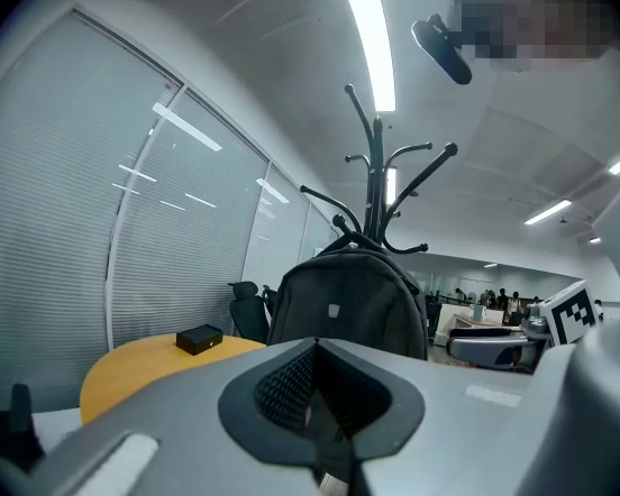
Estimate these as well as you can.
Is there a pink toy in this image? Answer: no
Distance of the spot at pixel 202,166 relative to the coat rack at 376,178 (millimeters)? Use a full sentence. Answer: The distance separating the coat rack at 376,178 and the spot at pixel 202,166 is roughly 1261 mm.
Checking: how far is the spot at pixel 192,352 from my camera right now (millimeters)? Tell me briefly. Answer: The depth of the spot at pixel 192,352 is 659 mm.
